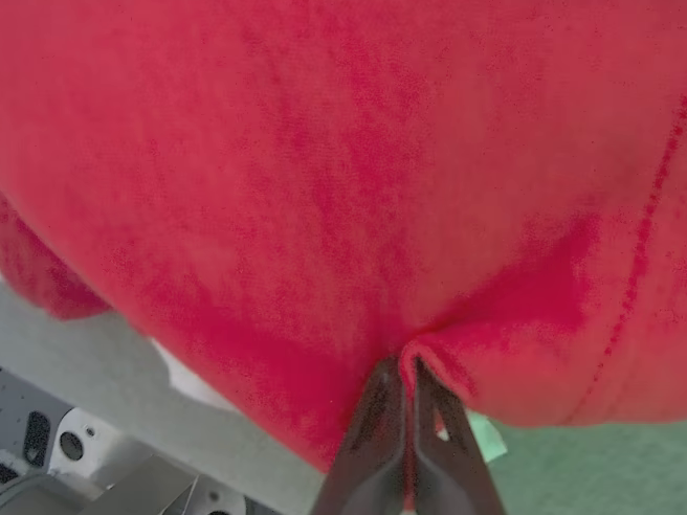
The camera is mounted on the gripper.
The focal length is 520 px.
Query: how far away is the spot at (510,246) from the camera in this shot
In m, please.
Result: About 0.100 metres from the camera.
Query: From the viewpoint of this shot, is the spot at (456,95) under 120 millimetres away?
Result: Yes
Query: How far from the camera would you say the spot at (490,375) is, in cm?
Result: It's about 9.5 centimetres away.
